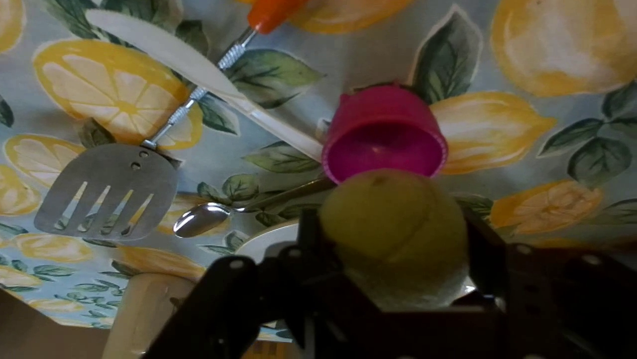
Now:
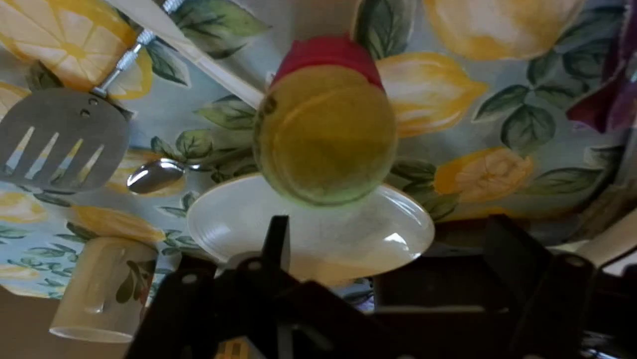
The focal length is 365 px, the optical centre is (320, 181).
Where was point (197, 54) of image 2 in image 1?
[249, 107]
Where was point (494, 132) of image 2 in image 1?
[561, 166]
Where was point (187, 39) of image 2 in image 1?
[240, 93]
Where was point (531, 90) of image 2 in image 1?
[606, 123]
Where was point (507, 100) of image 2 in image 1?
[578, 134]
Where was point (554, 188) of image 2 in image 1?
[624, 218]
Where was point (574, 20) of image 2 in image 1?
out of view
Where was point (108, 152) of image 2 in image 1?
[157, 200]
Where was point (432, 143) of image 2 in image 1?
[490, 178]
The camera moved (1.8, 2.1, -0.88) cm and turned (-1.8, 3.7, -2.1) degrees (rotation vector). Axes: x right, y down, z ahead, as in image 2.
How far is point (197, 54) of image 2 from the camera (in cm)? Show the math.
Match in image 1: (249, 107)
Lens distortion: small
With the camera's turn undone = (249, 107) rotated by (1.8, -3.7, 2.1) degrees = (227, 91)
Shift in y = 91 − 54 = 37 px
Pixels from centre = 91 − 181 = -90 px
Depth = (focal length × move down − pixels from centre × move ahead) ÷ shift = (365 × 2.1 − (-90) × (-0.88)) ÷ 37 = (766.5 − 79.2) ÷ 37 = 687.3 ÷ 37 = 18.6 cm
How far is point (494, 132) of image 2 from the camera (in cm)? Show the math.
Match in image 1: (561, 166)
Lens distortion: small
With the camera's turn undone = (561, 166) rotated by (1.8, -3.7, 2.1) degrees = (529, 163)
Shift in x = 529 − 494 = 35 px
Pixels from centre = 529 − 320 = 209 px
Depth = (focal length × move right − pixels from centre × move ahead) ÷ shift = (365 × 1.8 − 209 × (-0.88)) ÷ 35 = (657 − (-183.92)) ÷ 35 = 840.92 ÷ 35 = 24.0 cm
